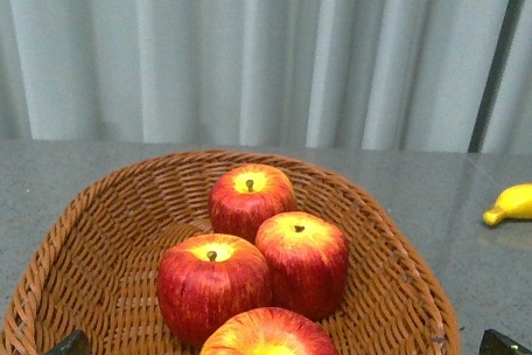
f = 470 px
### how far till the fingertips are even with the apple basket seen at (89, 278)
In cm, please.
19

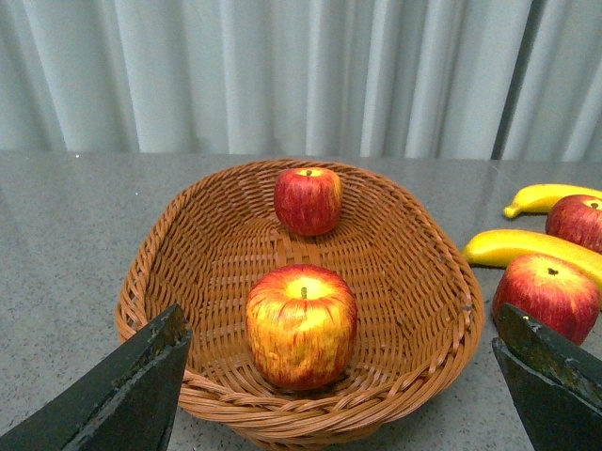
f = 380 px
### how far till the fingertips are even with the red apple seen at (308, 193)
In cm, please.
25

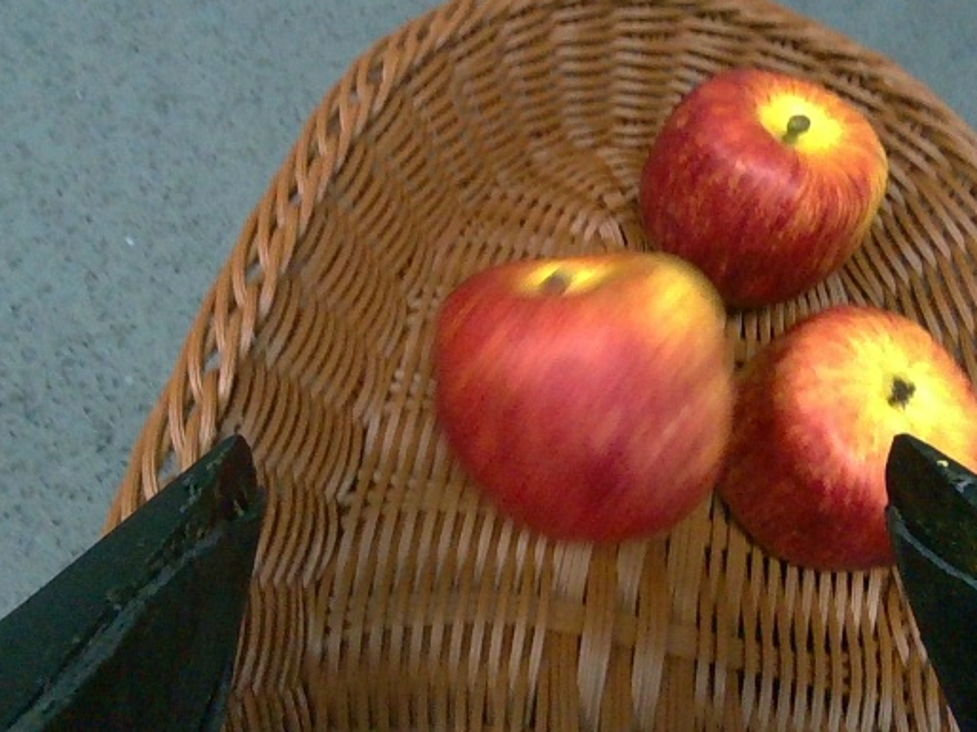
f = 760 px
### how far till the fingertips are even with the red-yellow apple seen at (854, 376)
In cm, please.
8

